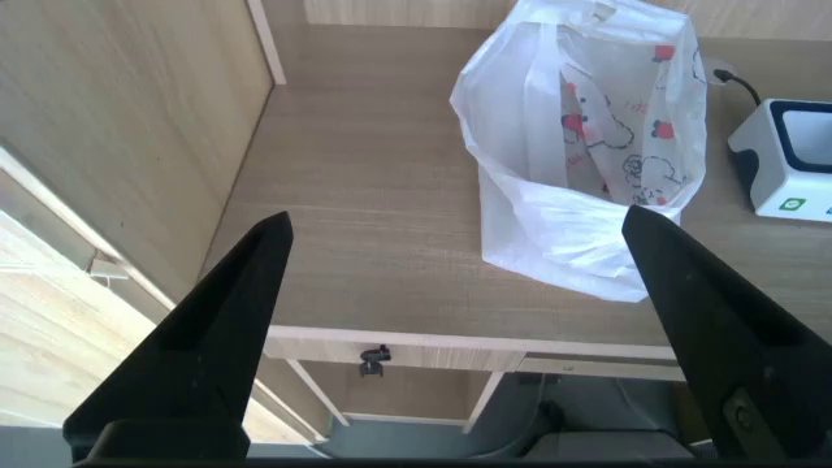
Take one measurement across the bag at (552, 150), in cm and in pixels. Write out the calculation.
Physical size: about 19.4 cm
Endpoints: (468, 150), (706, 150)
Size in pixels = 706 - 468 = 238 px
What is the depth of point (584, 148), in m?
0.462
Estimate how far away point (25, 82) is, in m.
0.218
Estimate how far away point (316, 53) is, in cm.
56.7
